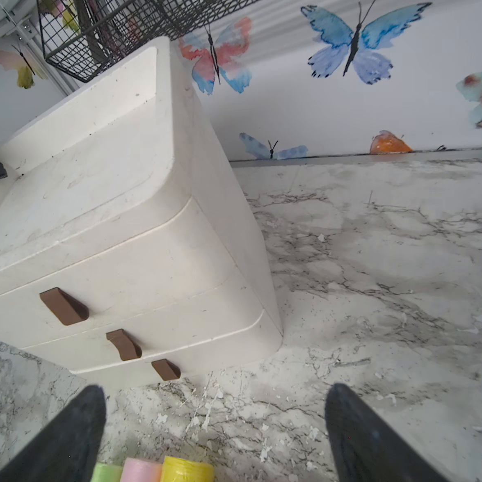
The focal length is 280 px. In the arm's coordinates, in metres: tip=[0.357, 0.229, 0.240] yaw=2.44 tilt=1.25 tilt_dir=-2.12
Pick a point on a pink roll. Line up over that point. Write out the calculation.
Pink roll: pixel (141, 476)
Going straight down, the gripper lands at: (316, 476)
Offset right in the picture ≈ -0.163 m
Offset up in the picture ≈ 0.002 m
Picture right, in the arm's axes = (cos(yaw), sin(yaw)) = (cos(2.44), sin(2.44)) = (-0.764, 0.645)
Picture up, in the arm's axes = (-sin(yaw), cos(yaw)) = (-0.645, -0.764)
Move = offset right × picture right + offset up × picture up = -0.163 × (-0.764, 0.645) + 0.002 × (-0.645, -0.764) = (0.123, -0.107) m
New position = tip + move = (0.357, 0.229) + (0.123, -0.107) = (0.480, 0.122) m
Length of the move = √(0.123² + (-0.107)²) = 0.163 m
Already lined up (within 0.02 m)? 0.163 ≥ 0.02, so no
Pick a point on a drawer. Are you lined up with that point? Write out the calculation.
Drawer: pixel (250, 344)
Going straight down, the gripper lands at: (316, 476)
Offset right in the picture ≈ -0.035 m
Offset up in the picture ≈ 0.104 m
Picture right, in the arm's axes = (cos(yaw), sin(yaw)) = (cos(2.44), sin(2.44)) = (-0.764, 0.645)
Picture up, in the arm's axes = (-sin(yaw), cos(yaw)) = (-0.645, -0.764)
Move = offset right × picture right + offset up × picture up = -0.035 × (-0.764, 0.645) + 0.104 × (-0.645, -0.764) = (-0.040, -0.102) m
New position = tip + move = (0.357, 0.229) + (-0.040, -0.102) = (0.317, 0.127) m
Length of the move = √((-0.040)² + (-0.102)²) = 0.110 m
Lined up (within 0.02 m)? 0.110 ≥ 0.02, so no
